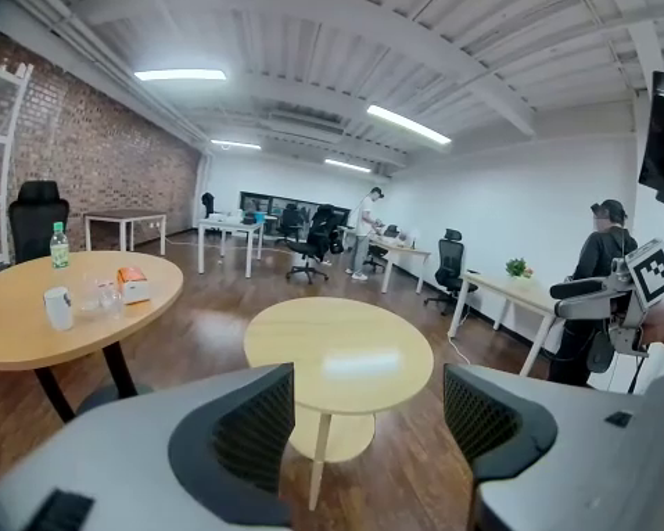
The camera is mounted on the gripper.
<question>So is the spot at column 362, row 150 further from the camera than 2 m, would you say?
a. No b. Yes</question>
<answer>b</answer>
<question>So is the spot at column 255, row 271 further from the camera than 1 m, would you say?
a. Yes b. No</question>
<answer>a</answer>
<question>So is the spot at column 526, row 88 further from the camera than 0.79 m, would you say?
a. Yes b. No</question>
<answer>a</answer>
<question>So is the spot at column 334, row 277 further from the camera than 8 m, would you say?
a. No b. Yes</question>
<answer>a</answer>
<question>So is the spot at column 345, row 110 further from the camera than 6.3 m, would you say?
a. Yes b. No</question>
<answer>b</answer>
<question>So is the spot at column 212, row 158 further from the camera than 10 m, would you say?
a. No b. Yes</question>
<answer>a</answer>
